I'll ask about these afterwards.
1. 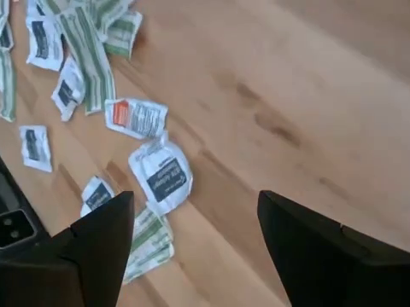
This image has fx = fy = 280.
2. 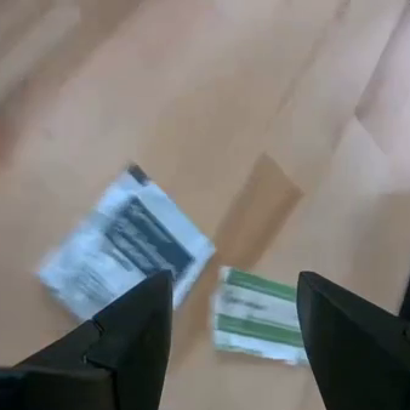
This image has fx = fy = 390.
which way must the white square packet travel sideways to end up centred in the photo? right
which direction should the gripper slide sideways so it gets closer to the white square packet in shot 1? left
